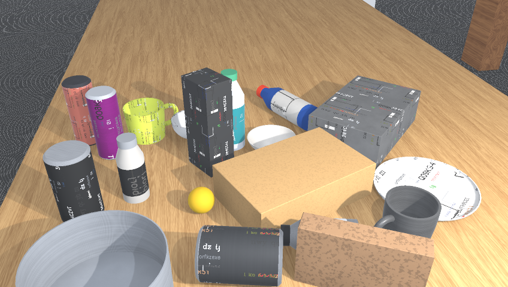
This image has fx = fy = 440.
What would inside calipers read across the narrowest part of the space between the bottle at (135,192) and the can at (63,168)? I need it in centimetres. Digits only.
3.4
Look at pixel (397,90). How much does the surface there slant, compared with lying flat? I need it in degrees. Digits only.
0
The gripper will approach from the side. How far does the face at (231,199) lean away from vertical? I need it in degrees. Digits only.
0
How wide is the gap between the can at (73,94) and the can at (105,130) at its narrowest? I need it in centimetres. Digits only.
2.4
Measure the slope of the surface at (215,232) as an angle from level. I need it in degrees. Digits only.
5
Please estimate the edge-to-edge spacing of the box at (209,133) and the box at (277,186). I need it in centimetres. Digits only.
4.8
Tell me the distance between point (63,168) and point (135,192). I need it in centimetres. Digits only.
13.1
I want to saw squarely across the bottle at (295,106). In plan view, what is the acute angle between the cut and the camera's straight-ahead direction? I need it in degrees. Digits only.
53
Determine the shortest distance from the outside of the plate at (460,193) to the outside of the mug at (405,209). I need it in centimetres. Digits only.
0.5
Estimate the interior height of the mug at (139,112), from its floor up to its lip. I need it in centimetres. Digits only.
6.2
